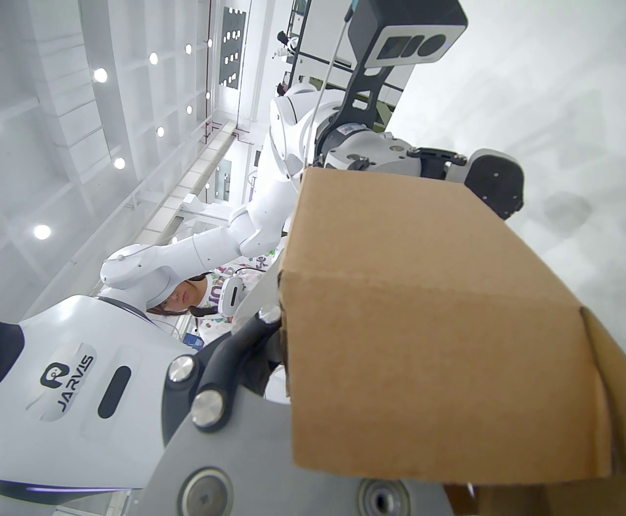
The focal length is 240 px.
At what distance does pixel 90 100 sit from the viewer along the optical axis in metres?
3.868

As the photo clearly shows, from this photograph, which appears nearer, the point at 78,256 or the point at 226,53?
the point at 78,256

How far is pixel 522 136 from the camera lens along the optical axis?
0.208 meters

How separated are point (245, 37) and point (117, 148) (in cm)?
374.6

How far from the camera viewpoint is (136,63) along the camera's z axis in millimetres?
4083

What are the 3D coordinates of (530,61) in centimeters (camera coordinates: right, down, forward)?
(22.3, -18.1, 20.3)

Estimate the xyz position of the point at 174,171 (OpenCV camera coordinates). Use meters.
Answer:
(-3.290, -1.860, 5.775)

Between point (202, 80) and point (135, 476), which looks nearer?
point (135, 476)

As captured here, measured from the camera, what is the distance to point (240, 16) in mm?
5115

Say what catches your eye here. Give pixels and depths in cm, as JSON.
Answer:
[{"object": "carton", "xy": [431, 332], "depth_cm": 5.1}]

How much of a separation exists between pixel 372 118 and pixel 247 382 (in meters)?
0.240

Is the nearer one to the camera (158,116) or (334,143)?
(334,143)

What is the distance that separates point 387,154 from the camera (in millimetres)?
184

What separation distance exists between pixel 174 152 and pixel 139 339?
6553mm

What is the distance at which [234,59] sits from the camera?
18.505ft

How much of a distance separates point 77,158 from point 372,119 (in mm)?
5609

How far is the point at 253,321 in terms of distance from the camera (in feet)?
0.260

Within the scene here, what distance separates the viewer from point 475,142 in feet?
0.872
